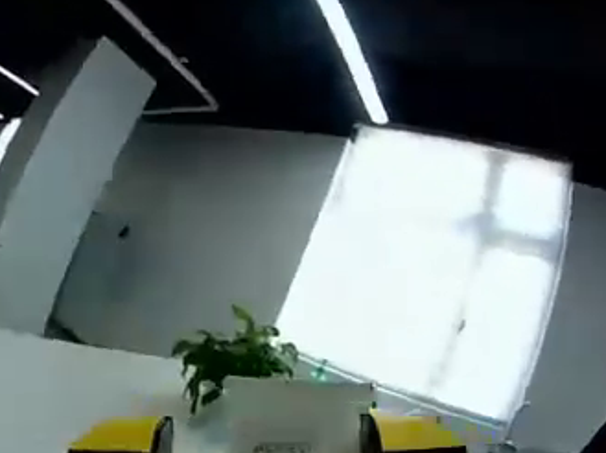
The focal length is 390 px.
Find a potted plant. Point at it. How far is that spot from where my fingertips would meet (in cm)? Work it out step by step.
Where the fingertips would meet: pixel (259, 389), depth: about 12.4 cm
Potted plant: pixel (212, 358), depth: about 109.6 cm
Forward = object depth - fingertip depth = 109.6 - 12.4 = 97.2 cm
Right of the fingertips: about -15.7 cm
Down from the fingertips: about 29.5 cm
Distance = sqrt(forward^2 + right^2 + down^2) = sqrt(97.2^2 + (-15.7)^2 + 29.5^2) = 102.8 cm
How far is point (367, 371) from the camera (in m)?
2.430
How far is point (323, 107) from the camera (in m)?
3.112
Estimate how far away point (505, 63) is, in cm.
189.3
